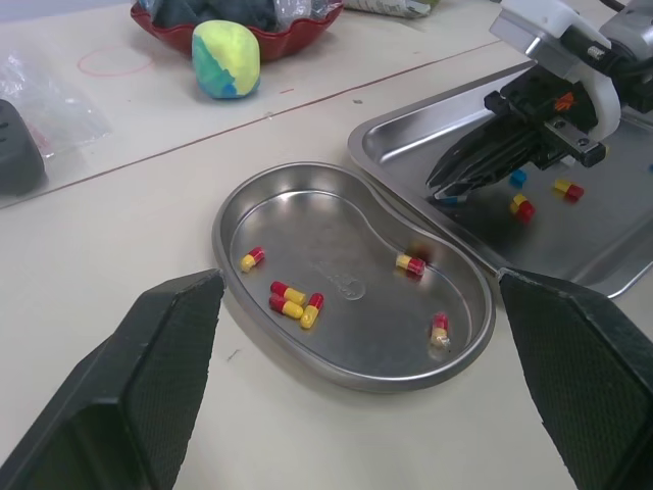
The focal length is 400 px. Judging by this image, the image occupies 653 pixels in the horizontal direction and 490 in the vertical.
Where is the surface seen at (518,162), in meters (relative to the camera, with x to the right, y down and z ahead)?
(0.130, -0.058, 0.273)

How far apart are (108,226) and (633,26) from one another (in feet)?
1.115

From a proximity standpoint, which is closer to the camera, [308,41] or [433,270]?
[433,270]

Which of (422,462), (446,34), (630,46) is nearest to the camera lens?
(422,462)

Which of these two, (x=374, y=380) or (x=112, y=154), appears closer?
(x=374, y=380)

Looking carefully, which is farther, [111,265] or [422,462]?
[111,265]

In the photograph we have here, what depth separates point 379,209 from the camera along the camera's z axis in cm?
26.0

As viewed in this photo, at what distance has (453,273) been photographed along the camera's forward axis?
9.22 inches

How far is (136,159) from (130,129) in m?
0.051

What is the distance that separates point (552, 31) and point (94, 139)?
34.4 cm

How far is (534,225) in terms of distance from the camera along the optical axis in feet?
0.913

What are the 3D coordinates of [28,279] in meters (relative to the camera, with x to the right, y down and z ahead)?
(-0.178, 0.019, 0.233)

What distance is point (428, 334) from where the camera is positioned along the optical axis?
216 millimetres

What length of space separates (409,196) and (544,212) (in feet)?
0.349

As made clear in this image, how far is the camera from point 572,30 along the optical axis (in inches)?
7.97

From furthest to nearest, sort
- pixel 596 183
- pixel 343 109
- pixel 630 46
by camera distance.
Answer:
pixel 343 109 → pixel 596 183 → pixel 630 46

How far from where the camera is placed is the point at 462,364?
18.1cm

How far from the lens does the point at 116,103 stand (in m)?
0.383

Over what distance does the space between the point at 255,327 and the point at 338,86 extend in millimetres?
294

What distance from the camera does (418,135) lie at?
1.140 feet

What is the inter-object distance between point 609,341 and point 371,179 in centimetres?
22.6

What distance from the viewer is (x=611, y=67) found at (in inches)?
8.28

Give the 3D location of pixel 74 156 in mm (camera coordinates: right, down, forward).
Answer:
(-207, -74, 322)
